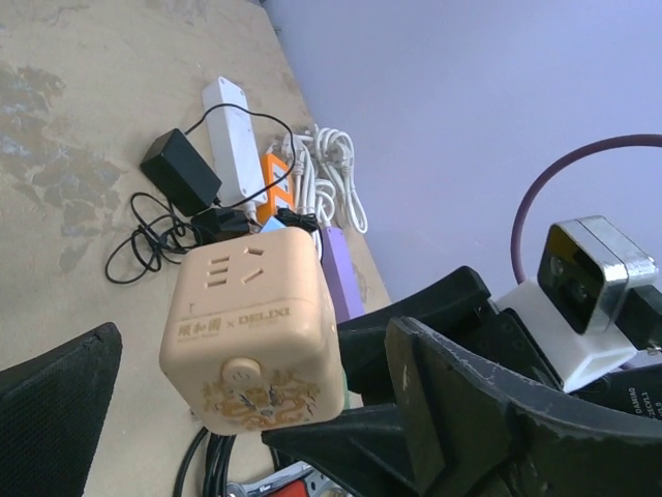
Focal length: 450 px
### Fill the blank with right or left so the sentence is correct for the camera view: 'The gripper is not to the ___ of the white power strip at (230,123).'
left

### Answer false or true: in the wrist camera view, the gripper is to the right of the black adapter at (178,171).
true

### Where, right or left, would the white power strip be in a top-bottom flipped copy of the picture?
left

